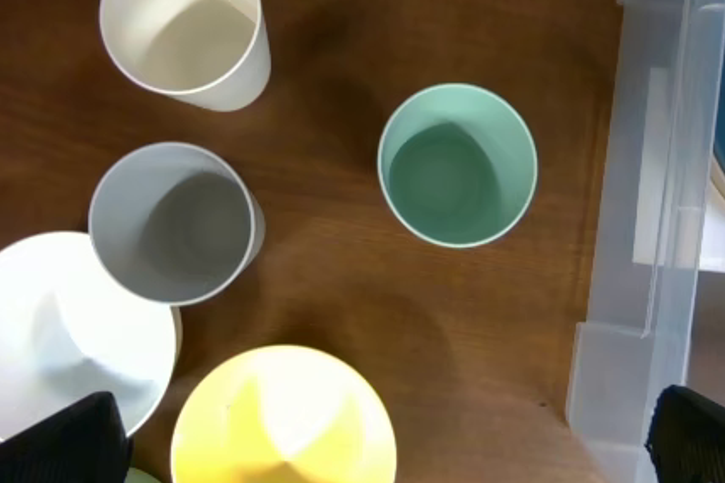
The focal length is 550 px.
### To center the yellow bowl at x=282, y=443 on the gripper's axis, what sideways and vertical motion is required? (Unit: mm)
left by 68, down by 195

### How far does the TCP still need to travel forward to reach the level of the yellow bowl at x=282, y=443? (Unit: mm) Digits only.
172

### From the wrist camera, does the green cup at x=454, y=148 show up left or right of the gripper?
right

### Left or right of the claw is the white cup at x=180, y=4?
left

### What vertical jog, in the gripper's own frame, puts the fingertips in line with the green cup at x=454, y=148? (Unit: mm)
down by 34

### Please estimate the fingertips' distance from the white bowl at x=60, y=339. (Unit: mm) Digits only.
313

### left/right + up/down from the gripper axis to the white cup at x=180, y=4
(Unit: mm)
left by 121, up by 48

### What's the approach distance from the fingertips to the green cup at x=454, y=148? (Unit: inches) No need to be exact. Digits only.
10

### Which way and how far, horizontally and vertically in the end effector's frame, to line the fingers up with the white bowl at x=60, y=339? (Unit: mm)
left by 203, down by 136

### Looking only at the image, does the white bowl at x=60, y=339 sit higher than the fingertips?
yes

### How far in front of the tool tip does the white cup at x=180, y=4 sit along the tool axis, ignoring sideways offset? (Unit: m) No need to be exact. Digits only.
0.26

